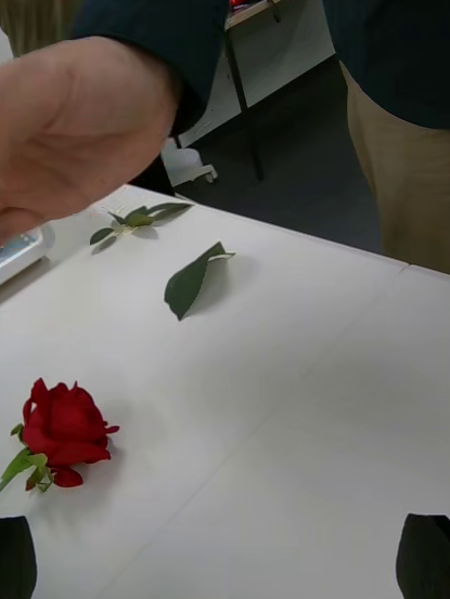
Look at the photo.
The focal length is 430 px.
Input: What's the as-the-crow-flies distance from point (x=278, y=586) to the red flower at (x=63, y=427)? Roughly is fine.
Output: approx. 7 inches
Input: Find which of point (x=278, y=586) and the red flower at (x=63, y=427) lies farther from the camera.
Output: the red flower at (x=63, y=427)
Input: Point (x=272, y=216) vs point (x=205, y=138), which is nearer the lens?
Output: point (x=272, y=216)
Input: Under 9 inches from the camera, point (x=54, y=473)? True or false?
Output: false
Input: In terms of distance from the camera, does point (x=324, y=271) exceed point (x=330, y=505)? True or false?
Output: true
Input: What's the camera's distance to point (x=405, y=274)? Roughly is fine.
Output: approx. 16 inches
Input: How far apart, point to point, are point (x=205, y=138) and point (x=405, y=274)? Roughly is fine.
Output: approx. 105 inches
